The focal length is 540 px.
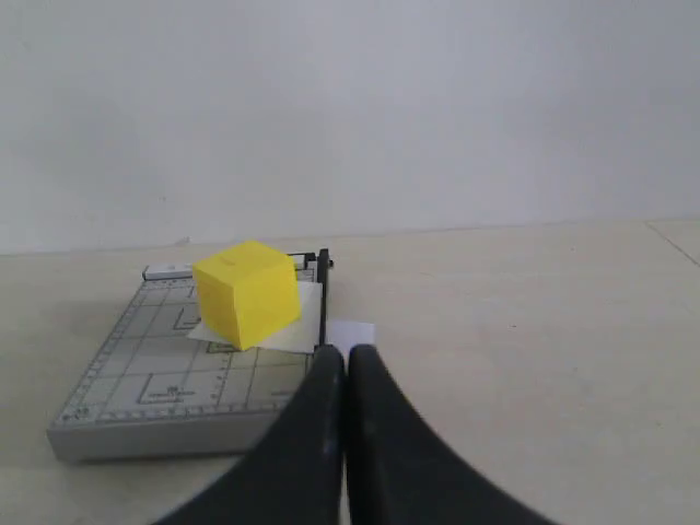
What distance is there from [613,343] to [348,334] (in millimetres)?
227

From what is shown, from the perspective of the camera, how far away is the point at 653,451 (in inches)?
14.12

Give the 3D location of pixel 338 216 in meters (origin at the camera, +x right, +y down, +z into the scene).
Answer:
(-0.012, -0.029, 0.682)

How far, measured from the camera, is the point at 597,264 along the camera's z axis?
0.58 metres

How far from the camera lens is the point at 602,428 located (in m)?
0.38

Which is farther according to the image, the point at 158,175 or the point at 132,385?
the point at 158,175

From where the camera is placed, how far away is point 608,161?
0.65m

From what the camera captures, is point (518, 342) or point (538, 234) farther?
point (538, 234)

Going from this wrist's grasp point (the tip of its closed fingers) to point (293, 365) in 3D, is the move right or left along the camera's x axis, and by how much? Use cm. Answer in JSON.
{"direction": "left", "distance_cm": 4.0}

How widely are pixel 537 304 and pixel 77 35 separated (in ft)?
1.82

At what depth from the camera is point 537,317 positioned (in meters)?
0.50

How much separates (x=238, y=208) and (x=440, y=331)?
1.032 feet

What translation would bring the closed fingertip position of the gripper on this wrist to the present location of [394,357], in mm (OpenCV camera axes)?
(40, 70, 344)

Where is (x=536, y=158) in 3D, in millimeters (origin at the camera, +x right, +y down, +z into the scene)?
(224, -96, 644)

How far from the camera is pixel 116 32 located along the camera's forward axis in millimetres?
584

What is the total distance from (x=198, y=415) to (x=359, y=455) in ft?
1.02

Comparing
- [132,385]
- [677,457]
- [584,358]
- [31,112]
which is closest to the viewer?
[677,457]

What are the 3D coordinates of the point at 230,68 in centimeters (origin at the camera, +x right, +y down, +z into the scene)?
(-13.0, -18.9, 60.0)

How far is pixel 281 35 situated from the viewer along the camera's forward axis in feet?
1.91

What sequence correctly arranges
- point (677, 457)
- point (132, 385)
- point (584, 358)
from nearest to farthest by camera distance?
point (677, 457) < point (132, 385) < point (584, 358)

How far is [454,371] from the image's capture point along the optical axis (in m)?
0.44

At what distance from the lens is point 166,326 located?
46.6 centimetres

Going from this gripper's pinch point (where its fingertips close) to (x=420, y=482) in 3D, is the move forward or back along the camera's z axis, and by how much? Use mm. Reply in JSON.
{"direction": "back", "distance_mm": 52}

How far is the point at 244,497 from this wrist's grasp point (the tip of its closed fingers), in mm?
57

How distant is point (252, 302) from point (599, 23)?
1.528 feet

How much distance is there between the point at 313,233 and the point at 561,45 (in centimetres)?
35.7
